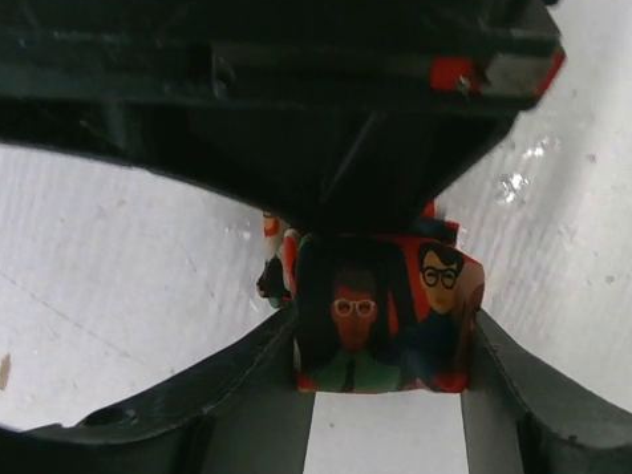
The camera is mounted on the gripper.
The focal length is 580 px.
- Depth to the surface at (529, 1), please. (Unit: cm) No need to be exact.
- approximately 7 centimetres
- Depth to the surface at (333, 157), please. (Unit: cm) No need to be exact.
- approximately 12 centimetres
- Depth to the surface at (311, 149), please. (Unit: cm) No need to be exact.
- approximately 11 centimetres
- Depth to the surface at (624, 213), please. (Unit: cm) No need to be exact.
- approximately 17 centimetres
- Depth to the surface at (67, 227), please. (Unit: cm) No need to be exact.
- approximately 18 centimetres
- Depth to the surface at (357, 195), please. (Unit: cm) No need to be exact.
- approximately 13 centimetres
